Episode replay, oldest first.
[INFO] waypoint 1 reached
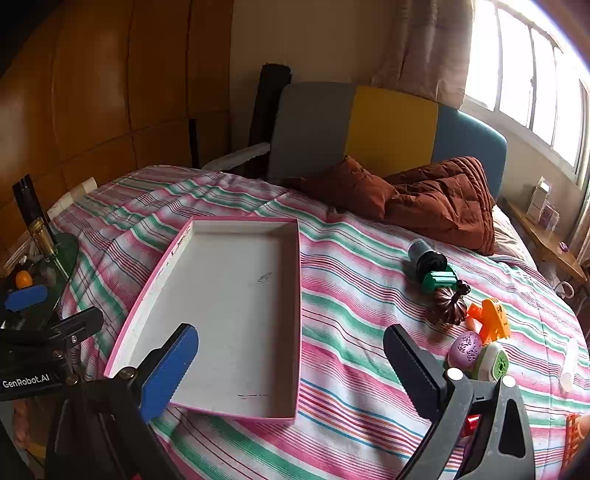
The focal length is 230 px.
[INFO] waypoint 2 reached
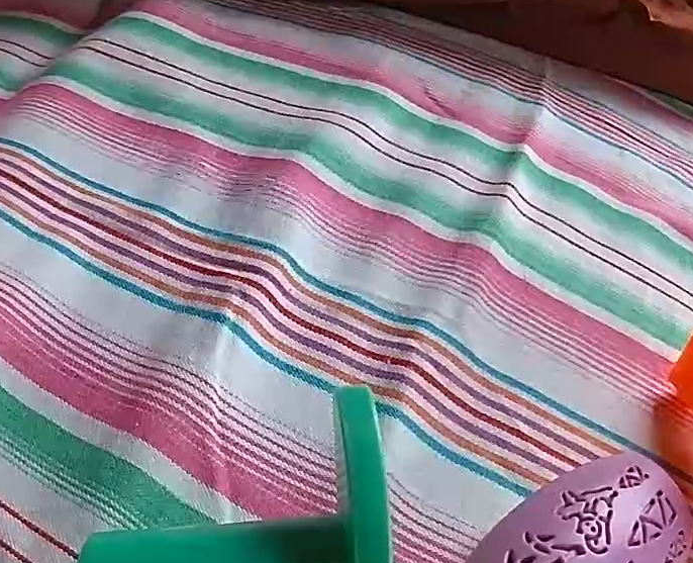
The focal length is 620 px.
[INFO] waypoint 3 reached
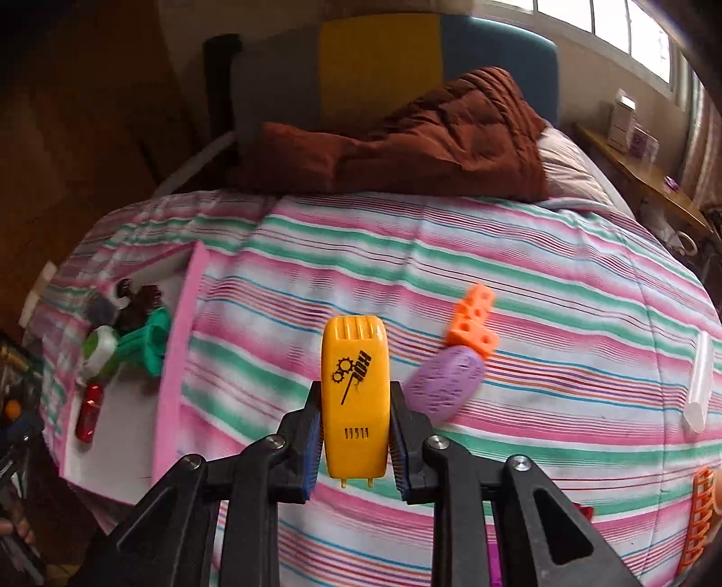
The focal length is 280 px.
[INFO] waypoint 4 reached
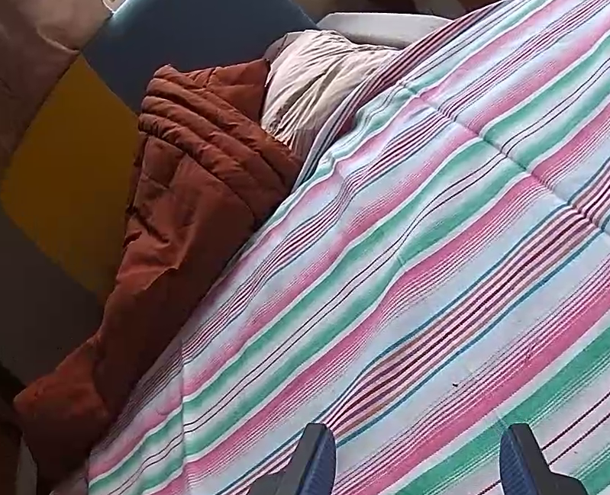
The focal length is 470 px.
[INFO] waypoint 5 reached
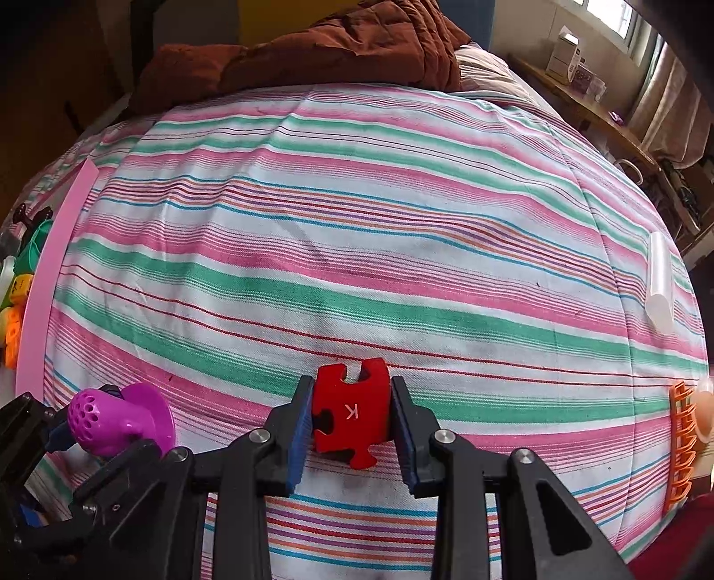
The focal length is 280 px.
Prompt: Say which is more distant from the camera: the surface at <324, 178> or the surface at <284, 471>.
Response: surface at <324, 178>

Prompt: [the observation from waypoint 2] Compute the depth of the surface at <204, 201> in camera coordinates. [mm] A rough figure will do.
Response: 201

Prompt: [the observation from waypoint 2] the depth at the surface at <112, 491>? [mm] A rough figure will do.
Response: 131

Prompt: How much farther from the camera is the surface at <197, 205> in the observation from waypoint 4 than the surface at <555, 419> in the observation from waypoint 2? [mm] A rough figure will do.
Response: 318

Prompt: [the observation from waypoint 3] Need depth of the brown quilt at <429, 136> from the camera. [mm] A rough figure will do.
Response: 318

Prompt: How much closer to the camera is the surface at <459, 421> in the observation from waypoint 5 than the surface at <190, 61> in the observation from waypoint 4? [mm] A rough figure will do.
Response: 763

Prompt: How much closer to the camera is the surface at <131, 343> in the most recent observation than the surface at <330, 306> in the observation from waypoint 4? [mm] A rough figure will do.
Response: 204

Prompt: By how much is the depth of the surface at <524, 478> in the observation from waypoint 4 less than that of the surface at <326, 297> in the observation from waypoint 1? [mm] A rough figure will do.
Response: 193

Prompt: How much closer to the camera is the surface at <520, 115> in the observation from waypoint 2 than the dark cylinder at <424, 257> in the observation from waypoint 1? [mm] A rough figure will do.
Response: 44

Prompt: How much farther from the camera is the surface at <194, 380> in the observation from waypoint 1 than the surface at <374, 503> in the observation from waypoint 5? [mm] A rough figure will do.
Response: 87

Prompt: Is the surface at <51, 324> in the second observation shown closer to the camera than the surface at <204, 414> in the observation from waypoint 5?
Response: no

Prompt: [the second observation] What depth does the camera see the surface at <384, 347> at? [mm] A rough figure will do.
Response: 173

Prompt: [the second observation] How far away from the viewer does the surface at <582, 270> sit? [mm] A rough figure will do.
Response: 208

